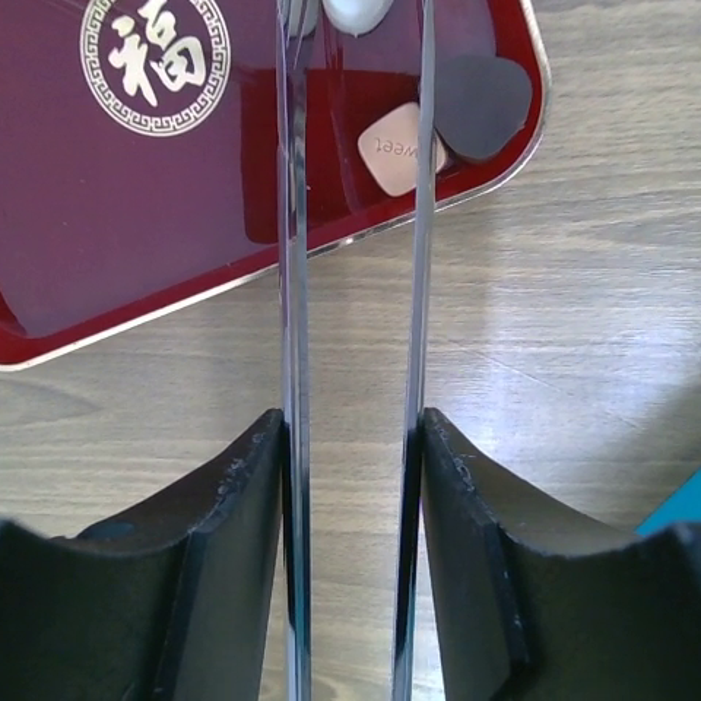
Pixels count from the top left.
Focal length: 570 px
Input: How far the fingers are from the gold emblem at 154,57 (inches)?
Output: 5.9
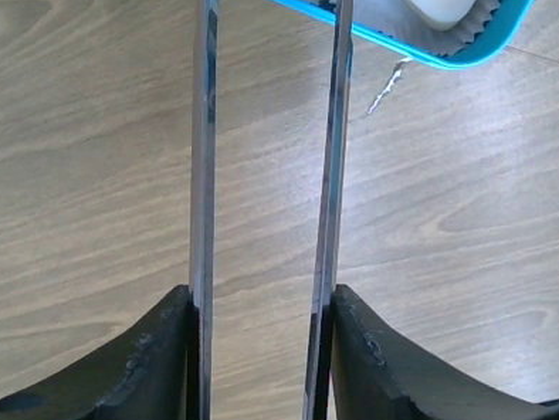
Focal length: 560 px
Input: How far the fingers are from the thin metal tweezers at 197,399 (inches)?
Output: 1.2
